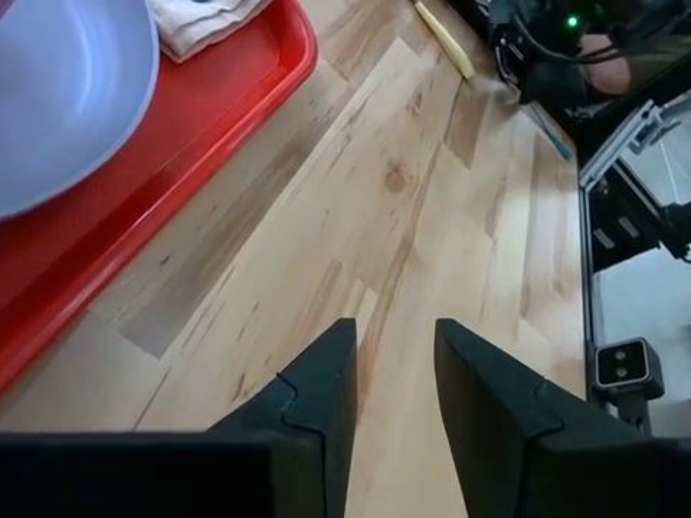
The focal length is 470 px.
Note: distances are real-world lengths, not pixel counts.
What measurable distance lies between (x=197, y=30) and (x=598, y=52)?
18.02 inches

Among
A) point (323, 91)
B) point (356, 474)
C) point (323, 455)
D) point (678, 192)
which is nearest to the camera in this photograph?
point (323, 455)

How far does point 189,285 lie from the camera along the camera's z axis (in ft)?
0.744

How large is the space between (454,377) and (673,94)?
2.391 feet

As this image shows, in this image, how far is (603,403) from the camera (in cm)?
40.3

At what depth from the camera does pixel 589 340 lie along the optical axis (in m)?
0.454

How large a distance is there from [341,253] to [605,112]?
0.572 metres

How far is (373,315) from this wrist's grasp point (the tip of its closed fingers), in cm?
18.3

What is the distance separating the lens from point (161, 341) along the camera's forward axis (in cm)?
20.7

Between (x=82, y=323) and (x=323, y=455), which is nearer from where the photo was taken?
(x=323, y=455)

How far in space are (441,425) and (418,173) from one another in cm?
20.8

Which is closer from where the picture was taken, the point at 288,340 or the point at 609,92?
the point at 288,340

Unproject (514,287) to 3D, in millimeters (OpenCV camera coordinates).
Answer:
(151, 25, 412)

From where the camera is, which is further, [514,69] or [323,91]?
[514,69]

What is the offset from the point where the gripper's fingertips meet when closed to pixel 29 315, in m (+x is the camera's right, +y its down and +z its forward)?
(-0.125, 0.000, 0.058)

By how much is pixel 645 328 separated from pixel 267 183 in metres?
3.294

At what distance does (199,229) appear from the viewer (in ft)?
0.801

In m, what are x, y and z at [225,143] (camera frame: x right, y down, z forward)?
(-0.064, -0.062, 0.252)

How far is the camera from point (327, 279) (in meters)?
0.282

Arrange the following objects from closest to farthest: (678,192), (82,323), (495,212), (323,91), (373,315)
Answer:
(82,323) → (373,315) → (323,91) → (495,212) → (678,192)

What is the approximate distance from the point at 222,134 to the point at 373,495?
20.6cm

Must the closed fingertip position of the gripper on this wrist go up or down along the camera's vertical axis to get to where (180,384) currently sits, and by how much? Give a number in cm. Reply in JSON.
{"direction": "down", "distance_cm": 3.5}

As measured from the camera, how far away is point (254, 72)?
1.055ft

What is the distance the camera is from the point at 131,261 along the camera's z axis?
0.197 m

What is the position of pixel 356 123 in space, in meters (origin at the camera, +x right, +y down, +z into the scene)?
(0.009, -0.109, 0.373)

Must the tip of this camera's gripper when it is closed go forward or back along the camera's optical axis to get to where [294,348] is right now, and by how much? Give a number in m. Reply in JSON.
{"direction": "forward", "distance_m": 0.137}

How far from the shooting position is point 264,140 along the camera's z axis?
0.302 m
